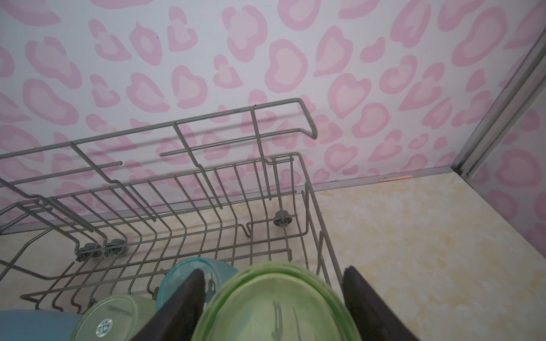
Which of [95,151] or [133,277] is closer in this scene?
[133,277]

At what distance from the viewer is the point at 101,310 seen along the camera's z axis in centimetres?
18.9

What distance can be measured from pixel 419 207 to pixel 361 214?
4.53 inches

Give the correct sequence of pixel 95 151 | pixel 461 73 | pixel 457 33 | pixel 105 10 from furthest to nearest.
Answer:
pixel 95 151 → pixel 461 73 → pixel 457 33 → pixel 105 10

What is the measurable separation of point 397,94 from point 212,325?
1.335 feet

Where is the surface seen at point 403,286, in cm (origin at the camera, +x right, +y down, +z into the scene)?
(20.3, 16.6, 29.3)

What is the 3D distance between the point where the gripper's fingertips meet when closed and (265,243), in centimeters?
27.1

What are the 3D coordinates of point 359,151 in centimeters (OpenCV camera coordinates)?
(19.1, -4.2, 41.8)

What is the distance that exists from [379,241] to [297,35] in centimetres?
34.7

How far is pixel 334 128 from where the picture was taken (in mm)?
377

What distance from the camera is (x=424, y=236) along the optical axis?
13.39 inches

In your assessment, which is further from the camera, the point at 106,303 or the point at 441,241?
the point at 441,241

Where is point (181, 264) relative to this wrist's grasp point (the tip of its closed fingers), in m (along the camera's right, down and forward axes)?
(-0.087, 0.035, 0.092)

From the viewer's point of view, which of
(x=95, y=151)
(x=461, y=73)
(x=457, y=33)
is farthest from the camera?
(x=95, y=151)

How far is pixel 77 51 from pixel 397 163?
61.5 centimetres

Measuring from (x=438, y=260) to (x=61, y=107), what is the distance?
66.6cm

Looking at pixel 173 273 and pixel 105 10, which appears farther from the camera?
pixel 105 10

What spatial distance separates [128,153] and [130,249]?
0.179 metres

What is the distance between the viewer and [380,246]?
33.7 cm

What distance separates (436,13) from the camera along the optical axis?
26.8 centimetres

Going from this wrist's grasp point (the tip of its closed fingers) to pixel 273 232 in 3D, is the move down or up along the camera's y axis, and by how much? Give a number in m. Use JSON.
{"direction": "down", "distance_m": 0.057}

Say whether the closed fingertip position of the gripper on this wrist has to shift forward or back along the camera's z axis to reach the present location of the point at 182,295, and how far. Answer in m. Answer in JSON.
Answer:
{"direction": "back", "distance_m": 0.023}

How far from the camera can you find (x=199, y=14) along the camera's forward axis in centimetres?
25.5

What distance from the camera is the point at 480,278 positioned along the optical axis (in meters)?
0.288

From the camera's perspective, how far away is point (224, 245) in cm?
35.5

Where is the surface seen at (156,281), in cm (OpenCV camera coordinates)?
(-20.0, 17.7, 33.0)

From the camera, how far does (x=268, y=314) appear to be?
0.351ft
